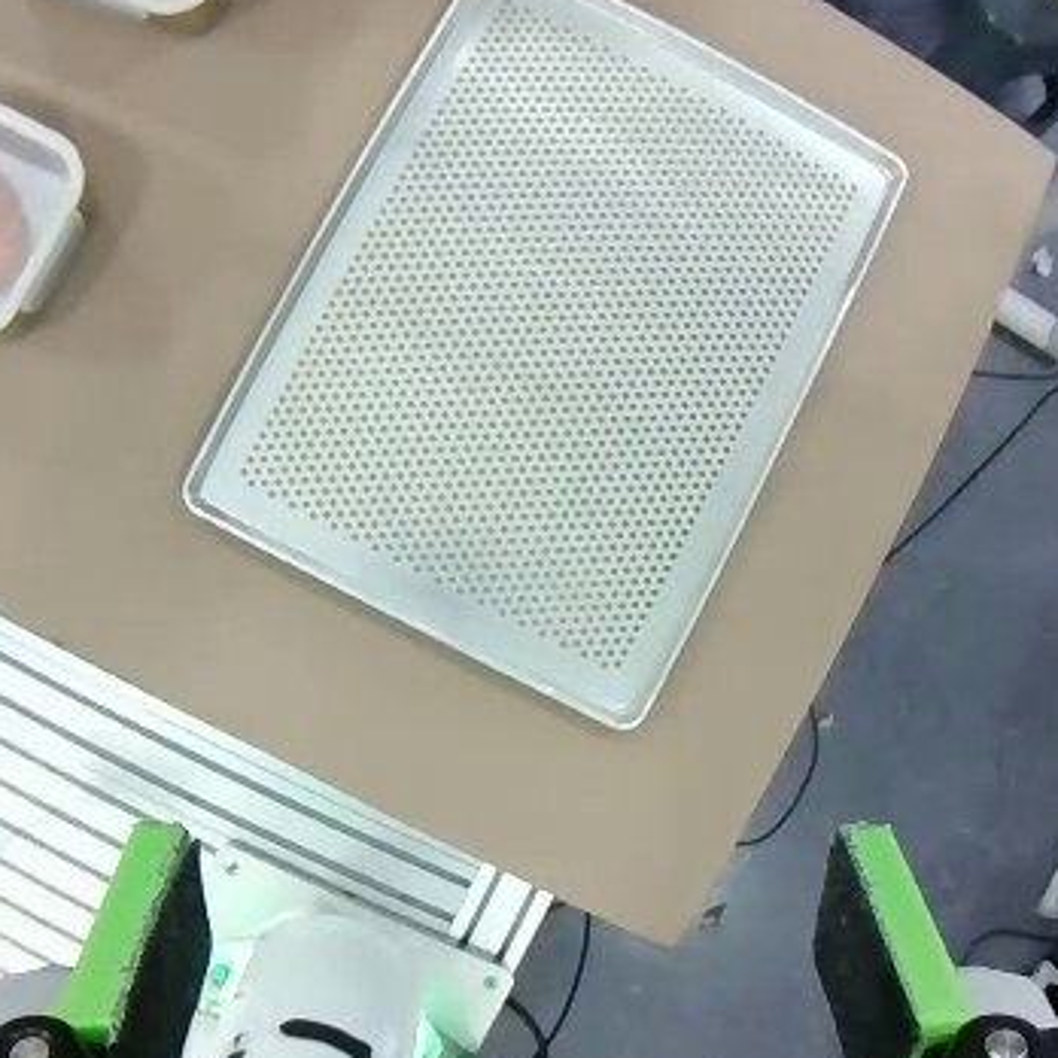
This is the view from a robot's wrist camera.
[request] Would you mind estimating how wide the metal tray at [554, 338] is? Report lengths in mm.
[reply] about 309 mm
